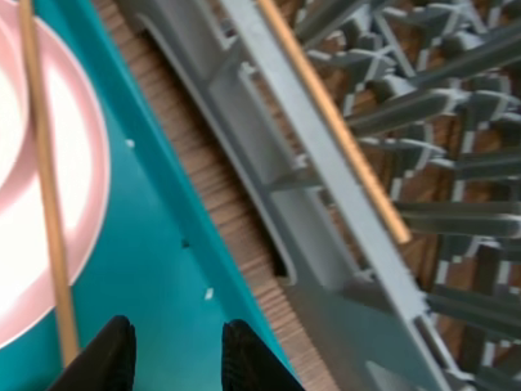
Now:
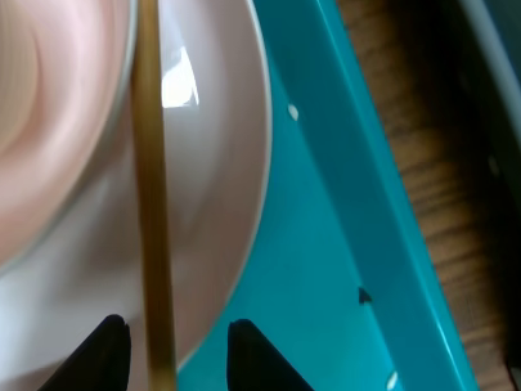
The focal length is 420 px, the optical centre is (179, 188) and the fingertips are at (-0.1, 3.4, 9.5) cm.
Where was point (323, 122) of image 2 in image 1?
[146, 149]
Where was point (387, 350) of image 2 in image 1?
[203, 274]
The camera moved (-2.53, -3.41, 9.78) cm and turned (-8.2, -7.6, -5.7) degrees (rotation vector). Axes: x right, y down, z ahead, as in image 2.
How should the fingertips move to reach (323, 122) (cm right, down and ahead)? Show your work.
In image 1: (146, 149)
Lens distortion: small
Without the rotation = (146, 149) rotated by (8.2, 7.6, 5.7) degrees = (209, 87)
Parallax in x = 209 - 323 = -114 px
Pixels from centre = 209 - 179 = 30 px
Depth = (focal length * move right - pixels from centre * move ahead) / parallax = (420 * (-2.53) - 30 * 9.78) / (-114) = (-1062.6 - 293.4) / (-114) = -1356 / (-114) = 11.9 cm
Right of the camera = (x - centre x) * depth / focal length = (323 - 179) * 11.9 / 420 = 4.1 cm
Down from the camera = (y - centre y) * depth / focal length = (122 - 188) * 11.9 / 420 = -1.9 cm
Offset = (right, down, depth) - fingertips = (4.1, -1.9, 11.9) - (-0.1, 3.4, 9.5) = (4.2, -5.3, 2.4) cm
Would the fingertips close on that exact spot? no
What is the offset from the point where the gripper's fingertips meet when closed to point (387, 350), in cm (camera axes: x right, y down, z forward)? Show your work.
In image 1: (203, 274)
Lens distortion: small
Without the rotation = (203, 274) rotated by (8.2, 7.6, 5.7) degrees = (253, 218)
Parallax in x = 253 - 387 = -134 px
Pixels from centre = 253 - 179 = 74 px
Depth = (focal length * move right - pixels from centre * move ahead) / parallax = (420 * (-2.53) - 74 * 9.78) / (-134) = (-1062.6 - 723.72) / (-134) = -1786.32 / (-134) = 13.3 cm
Right of the camera = (x - centre x) * depth / focal length = (387 - 179) * 13.3 / 420 = 6.6 cm
Down from the camera = (y - centre y) * depth / focal length = (350 - 188) * 13.3 / 420 = 5.1 cm
Offset = (right, down, depth) - fingertips = (6.6, 5.1, 13.3) - (-0.1, 3.4, 9.5) = (6.7, 1.7, 3.8) cm
Would the fingertips close on that exact spot? no
